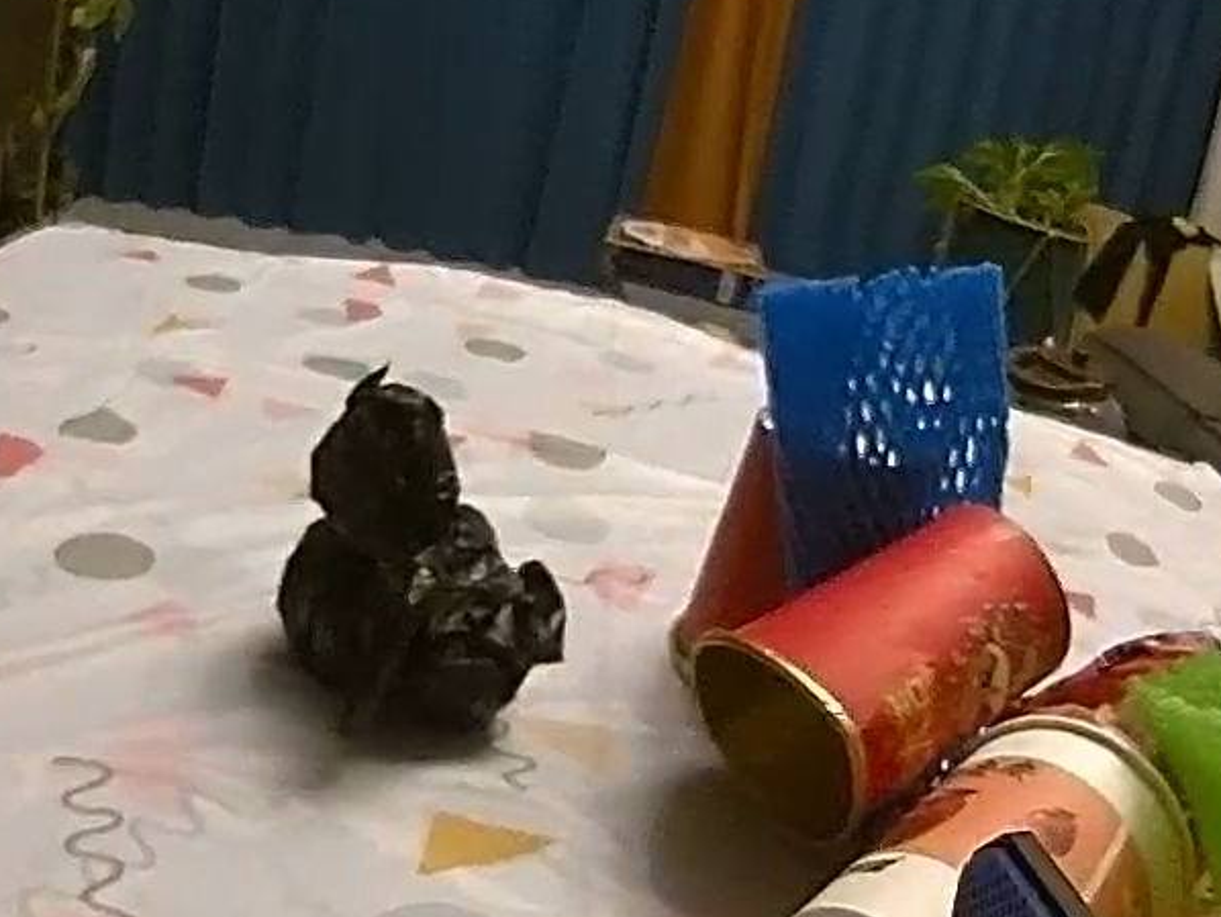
Locate a black bag and estimate the distance from the camera (centimetres).
(x=409, y=597), 31 cm

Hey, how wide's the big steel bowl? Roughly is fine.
big steel bowl not found

